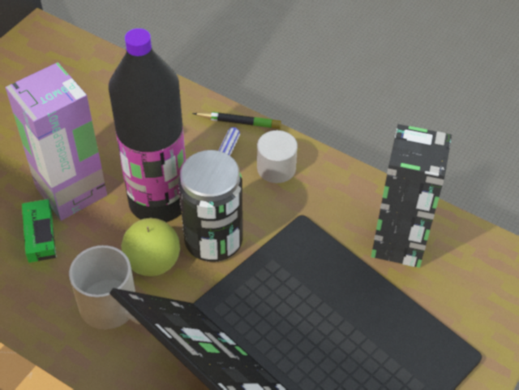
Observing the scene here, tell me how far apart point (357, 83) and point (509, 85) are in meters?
0.468

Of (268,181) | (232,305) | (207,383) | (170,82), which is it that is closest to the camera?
(207,383)

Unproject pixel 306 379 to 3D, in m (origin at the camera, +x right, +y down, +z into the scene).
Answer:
(0.058, 0.228, 1.104)

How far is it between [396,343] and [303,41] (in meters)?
1.840

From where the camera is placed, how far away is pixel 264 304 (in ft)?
3.839

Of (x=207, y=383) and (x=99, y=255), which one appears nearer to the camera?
(x=207, y=383)

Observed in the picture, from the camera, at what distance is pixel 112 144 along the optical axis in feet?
4.444

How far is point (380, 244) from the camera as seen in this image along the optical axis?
3.946ft

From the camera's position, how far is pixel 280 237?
4.058 feet

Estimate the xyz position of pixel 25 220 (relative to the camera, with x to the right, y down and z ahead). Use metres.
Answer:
(-0.324, 0.035, 1.237)

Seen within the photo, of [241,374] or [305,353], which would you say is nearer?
[241,374]

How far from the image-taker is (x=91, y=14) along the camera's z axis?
2.919 m

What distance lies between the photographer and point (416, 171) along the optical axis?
1.071m

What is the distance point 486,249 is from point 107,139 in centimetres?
58.3

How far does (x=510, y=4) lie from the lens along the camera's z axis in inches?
116.93

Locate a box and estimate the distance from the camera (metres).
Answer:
[410, 194], 1.107 metres

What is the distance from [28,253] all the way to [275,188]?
0.361 meters

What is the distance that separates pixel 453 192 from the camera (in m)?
2.479

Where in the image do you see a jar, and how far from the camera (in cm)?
[212, 205], 112.0 cm
